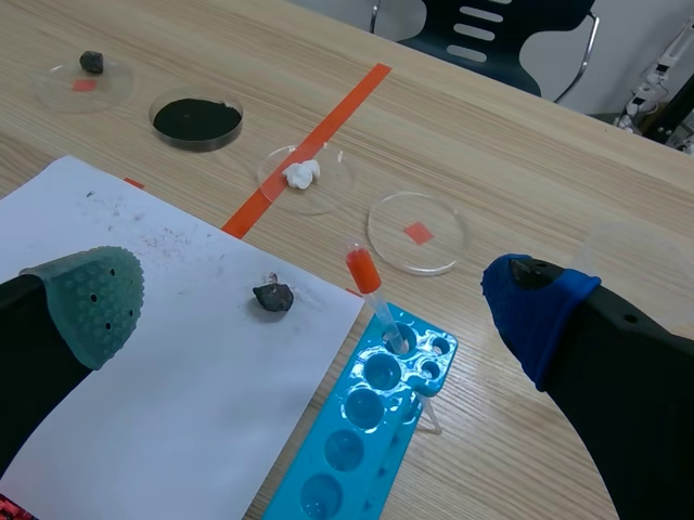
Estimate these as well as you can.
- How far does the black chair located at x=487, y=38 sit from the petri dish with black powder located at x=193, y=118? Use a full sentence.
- The direct distance between the petri dish with black powder located at x=193, y=118 and the black chair located at x=487, y=38 works out to 38.3 in.
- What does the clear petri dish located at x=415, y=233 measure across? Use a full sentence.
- The physical width of the clear petri dish located at x=415, y=233 comes out to 3.6 in.
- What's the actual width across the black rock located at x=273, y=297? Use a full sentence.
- The real width of the black rock located at x=273, y=297 is roughly 1.1 in.
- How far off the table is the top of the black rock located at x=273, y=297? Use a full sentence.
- Measured up from the table, the highest point of the black rock located at x=273, y=297 is at 0.7 in.
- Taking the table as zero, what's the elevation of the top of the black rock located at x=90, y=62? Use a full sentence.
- Measured up from the table, the highest point of the black rock located at x=90, y=62 is at 0.9 in.
